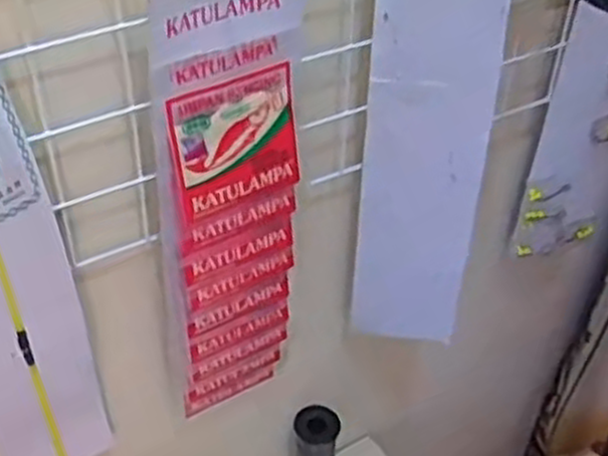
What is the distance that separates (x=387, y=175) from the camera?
0.675 meters

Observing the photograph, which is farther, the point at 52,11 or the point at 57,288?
the point at 57,288

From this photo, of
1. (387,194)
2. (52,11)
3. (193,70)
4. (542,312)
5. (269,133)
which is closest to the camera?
(52,11)

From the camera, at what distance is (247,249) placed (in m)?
0.625

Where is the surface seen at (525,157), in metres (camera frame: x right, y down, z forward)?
(0.224, -0.073, 0.826)

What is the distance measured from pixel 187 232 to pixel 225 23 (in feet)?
0.510

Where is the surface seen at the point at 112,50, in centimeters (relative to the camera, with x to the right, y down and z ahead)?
(-12.5, -11.6, 50.5)

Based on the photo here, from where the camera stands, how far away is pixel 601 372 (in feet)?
3.460

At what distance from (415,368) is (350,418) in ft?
0.359

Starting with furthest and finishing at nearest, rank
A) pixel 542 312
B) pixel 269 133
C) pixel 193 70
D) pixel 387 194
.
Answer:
pixel 542 312 → pixel 387 194 → pixel 269 133 → pixel 193 70

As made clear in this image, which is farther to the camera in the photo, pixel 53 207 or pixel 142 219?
pixel 142 219

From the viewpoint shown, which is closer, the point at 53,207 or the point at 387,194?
the point at 53,207

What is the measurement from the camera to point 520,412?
1.080m

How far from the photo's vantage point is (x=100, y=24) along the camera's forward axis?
1.603 feet

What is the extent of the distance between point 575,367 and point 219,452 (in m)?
0.491

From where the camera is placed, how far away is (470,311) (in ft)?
3.223

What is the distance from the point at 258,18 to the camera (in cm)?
53.2

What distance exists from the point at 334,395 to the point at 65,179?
0.516m

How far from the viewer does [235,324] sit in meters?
0.683

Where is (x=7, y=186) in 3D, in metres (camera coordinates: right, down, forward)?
(-0.187, -0.026, 0.487)

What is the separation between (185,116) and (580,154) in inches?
17.74

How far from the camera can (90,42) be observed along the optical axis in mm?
498

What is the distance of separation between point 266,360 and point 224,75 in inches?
12.20
